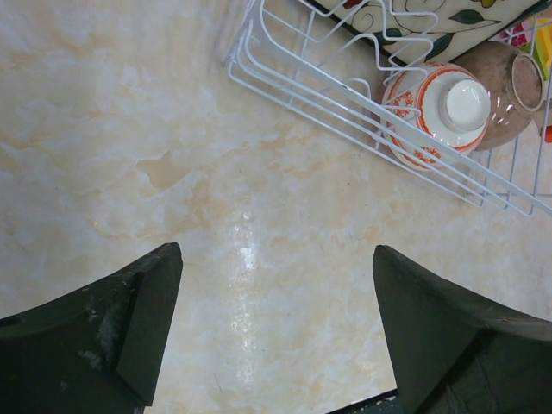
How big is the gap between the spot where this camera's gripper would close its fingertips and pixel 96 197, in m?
0.192

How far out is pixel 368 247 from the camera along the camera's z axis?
0.409 m

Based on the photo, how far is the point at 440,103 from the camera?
0.342m

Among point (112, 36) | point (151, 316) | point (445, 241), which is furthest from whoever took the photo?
point (445, 241)

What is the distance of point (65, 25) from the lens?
27.5cm

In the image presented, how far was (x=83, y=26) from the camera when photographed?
0.281 meters

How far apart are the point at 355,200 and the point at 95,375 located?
13.72 inches

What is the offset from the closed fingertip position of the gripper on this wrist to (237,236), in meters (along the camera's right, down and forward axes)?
(-0.034, 0.007, 0.186)

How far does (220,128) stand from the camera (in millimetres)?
331

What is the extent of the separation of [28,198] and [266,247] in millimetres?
193

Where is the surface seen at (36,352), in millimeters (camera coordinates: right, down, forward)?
(-39, 24, 60)

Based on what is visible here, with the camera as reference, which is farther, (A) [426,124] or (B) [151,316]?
(A) [426,124]

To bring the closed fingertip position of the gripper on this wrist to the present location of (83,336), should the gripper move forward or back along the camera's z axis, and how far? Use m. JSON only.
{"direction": "back", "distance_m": 0.075}

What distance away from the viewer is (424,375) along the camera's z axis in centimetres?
9.8

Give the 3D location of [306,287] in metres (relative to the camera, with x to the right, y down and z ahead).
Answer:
(0.030, 0.080, 0.368)

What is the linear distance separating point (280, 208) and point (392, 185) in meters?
0.151

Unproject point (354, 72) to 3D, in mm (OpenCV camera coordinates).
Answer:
(87, -148, 409)

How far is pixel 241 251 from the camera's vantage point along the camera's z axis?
0.337 meters

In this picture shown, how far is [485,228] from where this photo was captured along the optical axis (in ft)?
1.674

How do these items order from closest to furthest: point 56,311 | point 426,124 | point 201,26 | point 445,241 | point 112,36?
point 56,311, point 112,36, point 201,26, point 426,124, point 445,241

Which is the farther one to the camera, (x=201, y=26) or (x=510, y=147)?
(x=510, y=147)

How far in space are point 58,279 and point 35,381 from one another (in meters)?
0.240

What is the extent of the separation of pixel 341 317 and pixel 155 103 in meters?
0.275

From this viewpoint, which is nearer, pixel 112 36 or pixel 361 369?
pixel 112 36

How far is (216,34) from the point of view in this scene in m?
0.333

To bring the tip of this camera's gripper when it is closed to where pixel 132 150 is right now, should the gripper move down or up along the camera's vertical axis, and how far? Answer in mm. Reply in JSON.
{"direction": "up", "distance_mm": 64}

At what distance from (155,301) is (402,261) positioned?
80 mm
